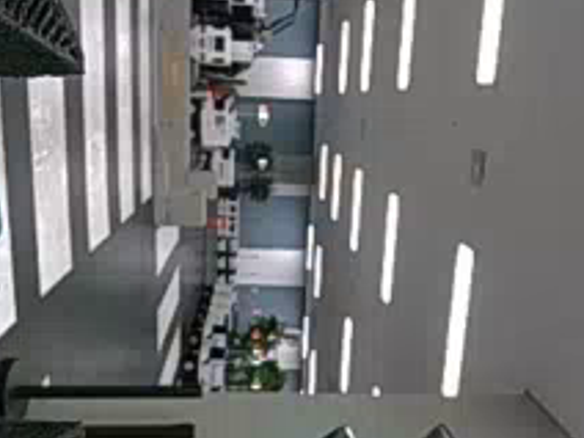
What distance is point 230,155 from the camera at? In m, please. A rough figure will do. Answer in a sentence.
Along the camera's viewing axis, point 230,155 is 11.5 m out.
Is it point 298,381 or point 84,133 that's closer to the camera? Answer in a sentence.
The nearer to the camera, of point 298,381 and point 84,133, is point 84,133.
Is point 511,191 or is point 108,326 the farther one from the camera? Answer in a sentence.
Checking point 511,191 against point 108,326, the farther from the camera turns out to be point 108,326.
Camera distance of point 95,263? In m, please. A rough figure will do. Answer in a sentence.
Seen from the camera, point 95,263 lies at a depth of 4.3 m.
What depth would a depth sensor at the camera report for point 81,174? In m, please. A rough figure will do. Answer in a sentence.
Point 81,174 is at a depth of 3.9 m.
